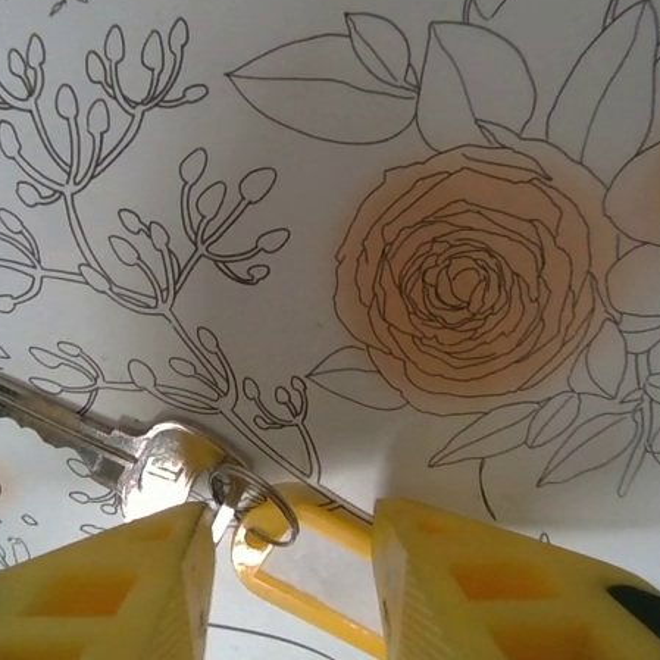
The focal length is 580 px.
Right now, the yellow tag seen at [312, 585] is 20 mm from the gripper tips.
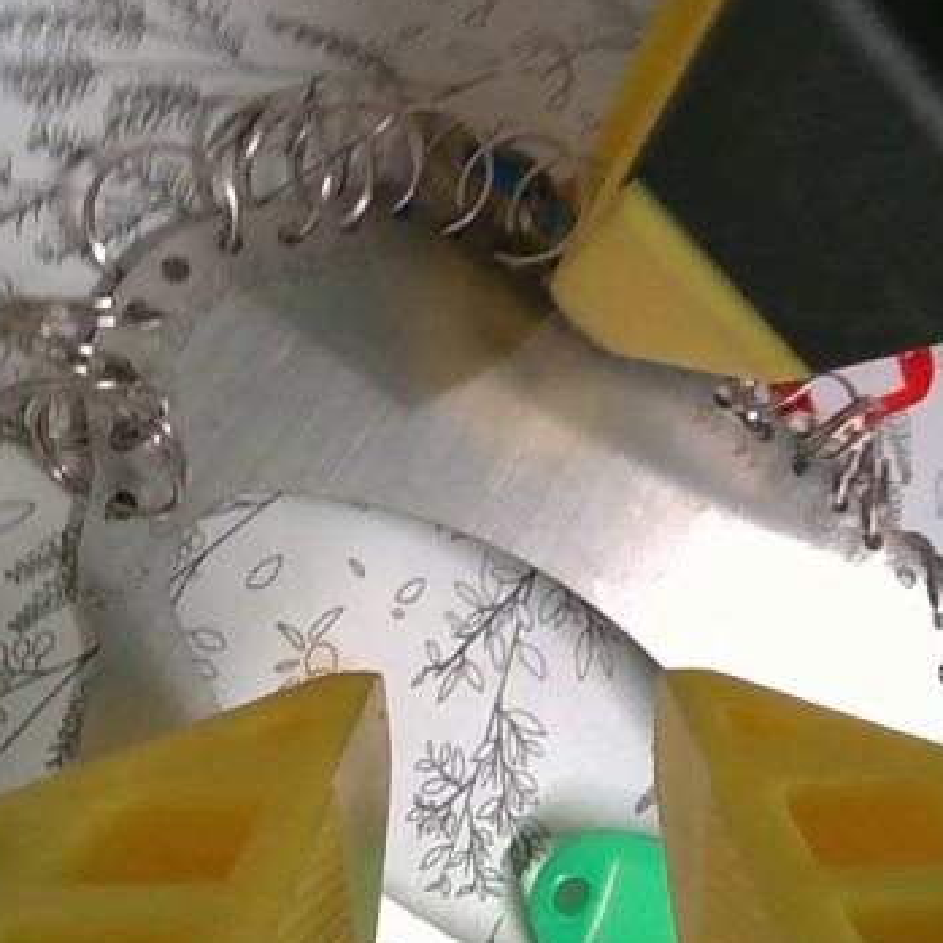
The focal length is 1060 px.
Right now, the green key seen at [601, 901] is 86 mm from the gripper tips.
